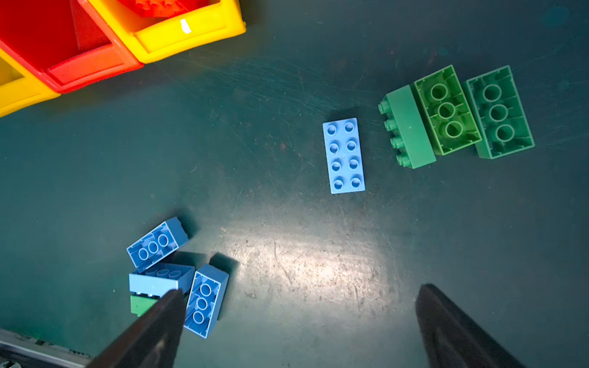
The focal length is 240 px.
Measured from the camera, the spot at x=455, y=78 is 19.8 cm away.
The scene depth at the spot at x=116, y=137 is 29.8 cm.
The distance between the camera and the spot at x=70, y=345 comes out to 35.3 cm.
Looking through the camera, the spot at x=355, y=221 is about 25.2 cm away.
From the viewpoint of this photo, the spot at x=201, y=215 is 28.6 cm away.
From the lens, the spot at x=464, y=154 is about 22.4 cm away.
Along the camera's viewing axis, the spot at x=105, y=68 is 25.0 cm out.
